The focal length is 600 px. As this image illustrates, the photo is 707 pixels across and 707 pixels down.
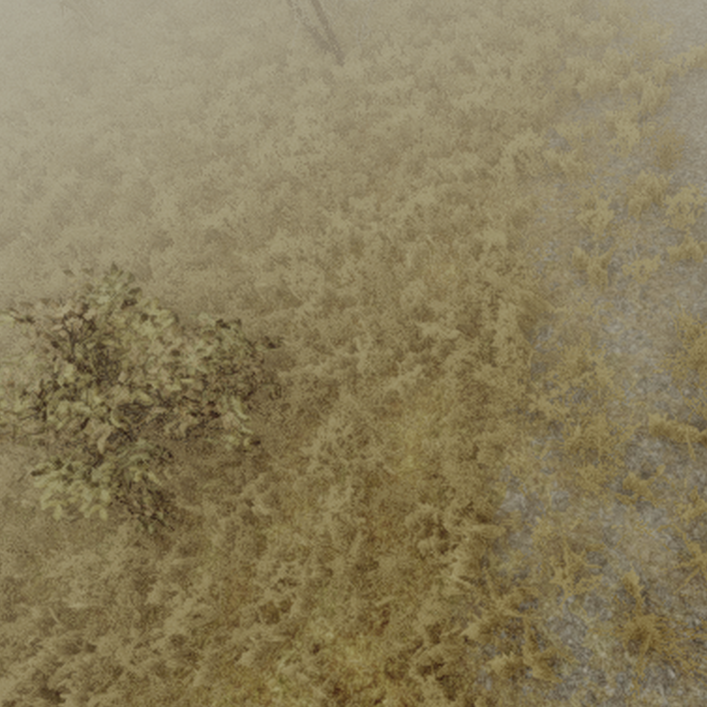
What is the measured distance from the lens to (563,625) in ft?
16.7

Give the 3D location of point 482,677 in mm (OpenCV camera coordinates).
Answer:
(1107, 2635, 5229)

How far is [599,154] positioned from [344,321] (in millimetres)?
4078

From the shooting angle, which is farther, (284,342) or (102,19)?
(102,19)

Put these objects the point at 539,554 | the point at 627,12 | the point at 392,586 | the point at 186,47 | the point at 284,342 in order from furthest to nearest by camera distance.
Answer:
the point at 186,47 > the point at 627,12 > the point at 284,342 > the point at 392,586 > the point at 539,554

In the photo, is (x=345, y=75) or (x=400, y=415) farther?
(x=345, y=75)

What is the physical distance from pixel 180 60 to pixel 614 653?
12611 millimetres

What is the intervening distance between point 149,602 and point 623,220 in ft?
21.7

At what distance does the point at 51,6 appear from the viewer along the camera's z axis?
15.8m

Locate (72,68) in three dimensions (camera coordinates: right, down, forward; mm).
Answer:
(-6067, -6305, 13571)

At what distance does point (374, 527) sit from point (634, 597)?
8.19ft

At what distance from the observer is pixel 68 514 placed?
6898 mm

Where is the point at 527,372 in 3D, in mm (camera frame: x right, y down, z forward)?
(1831, 186, 6123)

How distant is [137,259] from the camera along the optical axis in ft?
29.8

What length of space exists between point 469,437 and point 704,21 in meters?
7.48

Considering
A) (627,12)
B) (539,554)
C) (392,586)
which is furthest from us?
(627,12)

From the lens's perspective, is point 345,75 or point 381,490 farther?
point 345,75

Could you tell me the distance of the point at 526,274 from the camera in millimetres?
6415

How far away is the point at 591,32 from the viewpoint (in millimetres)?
8236

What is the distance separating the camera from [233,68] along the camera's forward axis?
11.7 meters

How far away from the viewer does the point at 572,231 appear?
6.97 metres

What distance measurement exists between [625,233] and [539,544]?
3675 mm

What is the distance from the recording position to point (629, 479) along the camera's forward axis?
5.23 metres
